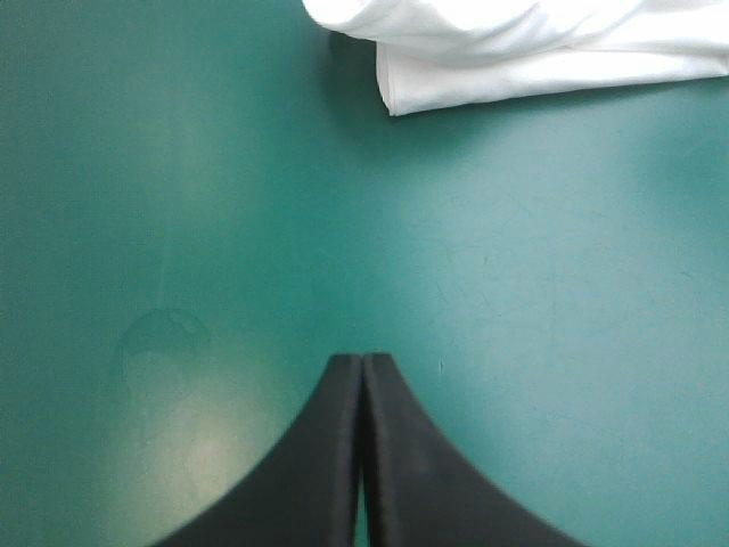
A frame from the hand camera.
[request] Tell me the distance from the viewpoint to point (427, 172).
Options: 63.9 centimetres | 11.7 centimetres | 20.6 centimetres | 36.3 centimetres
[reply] 36.3 centimetres
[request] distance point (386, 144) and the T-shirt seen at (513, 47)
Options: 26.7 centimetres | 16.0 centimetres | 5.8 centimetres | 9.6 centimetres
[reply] 9.6 centimetres
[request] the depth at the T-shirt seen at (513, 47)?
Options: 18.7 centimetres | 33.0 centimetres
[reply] 33.0 centimetres
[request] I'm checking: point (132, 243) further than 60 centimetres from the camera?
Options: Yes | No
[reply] No
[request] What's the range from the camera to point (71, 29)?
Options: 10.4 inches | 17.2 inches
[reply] 17.2 inches
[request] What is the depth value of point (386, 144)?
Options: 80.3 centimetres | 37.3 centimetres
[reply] 37.3 centimetres
